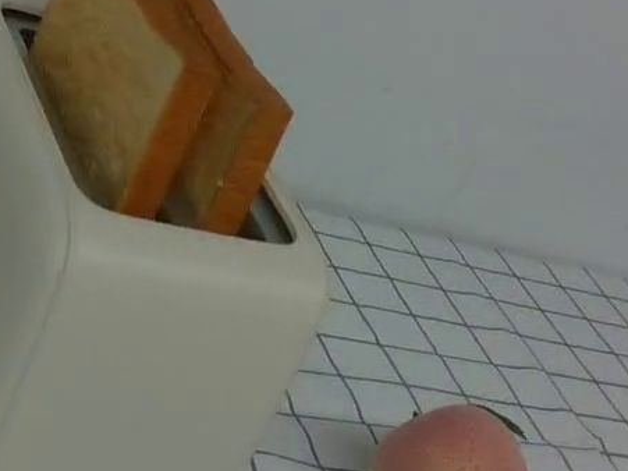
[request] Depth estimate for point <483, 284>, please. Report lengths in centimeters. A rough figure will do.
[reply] 96
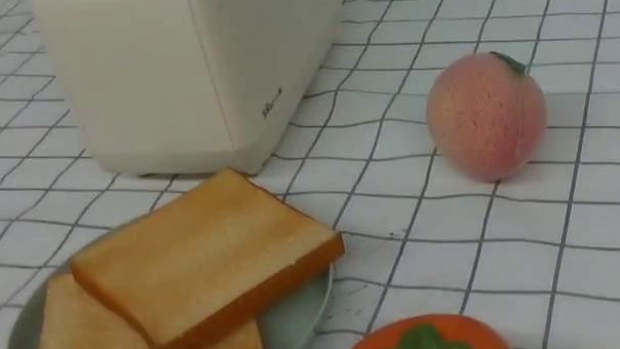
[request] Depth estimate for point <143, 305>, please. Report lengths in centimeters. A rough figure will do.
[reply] 51
